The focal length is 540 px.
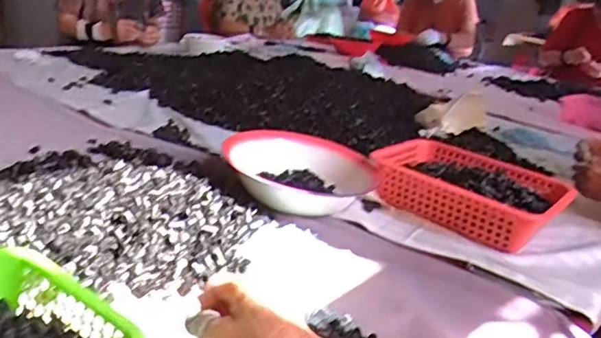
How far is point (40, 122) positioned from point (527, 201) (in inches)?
40.12

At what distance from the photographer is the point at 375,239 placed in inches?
32.13

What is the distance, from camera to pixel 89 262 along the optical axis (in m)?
0.632

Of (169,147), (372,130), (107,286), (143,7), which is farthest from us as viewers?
(143,7)

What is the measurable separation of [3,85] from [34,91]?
0.272 feet

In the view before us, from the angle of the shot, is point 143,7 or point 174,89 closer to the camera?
point 174,89

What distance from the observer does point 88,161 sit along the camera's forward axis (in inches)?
37.18

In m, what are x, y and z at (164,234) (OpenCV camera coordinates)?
(-0.175, 0.084, 0.690)

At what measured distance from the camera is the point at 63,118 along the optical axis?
1251 mm

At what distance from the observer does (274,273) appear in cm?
66.8

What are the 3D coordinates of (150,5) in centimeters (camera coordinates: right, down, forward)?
(-74.4, -81.2, 267.2)

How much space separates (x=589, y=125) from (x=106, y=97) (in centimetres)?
202.7

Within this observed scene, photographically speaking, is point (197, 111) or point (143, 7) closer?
point (197, 111)

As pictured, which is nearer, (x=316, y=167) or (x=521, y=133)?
(x=316, y=167)

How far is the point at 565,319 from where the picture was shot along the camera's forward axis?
67.3cm

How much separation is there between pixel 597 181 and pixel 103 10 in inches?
83.41

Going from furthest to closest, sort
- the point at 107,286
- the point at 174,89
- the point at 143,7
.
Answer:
the point at 143,7
the point at 174,89
the point at 107,286

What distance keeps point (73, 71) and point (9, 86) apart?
0.289 m

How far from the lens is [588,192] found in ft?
3.635

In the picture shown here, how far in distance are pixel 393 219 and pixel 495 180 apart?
0.255 m

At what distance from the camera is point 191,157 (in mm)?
1014

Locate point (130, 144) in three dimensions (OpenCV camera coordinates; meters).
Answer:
(-0.330, -0.047, 1.042)

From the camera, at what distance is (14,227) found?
664 mm
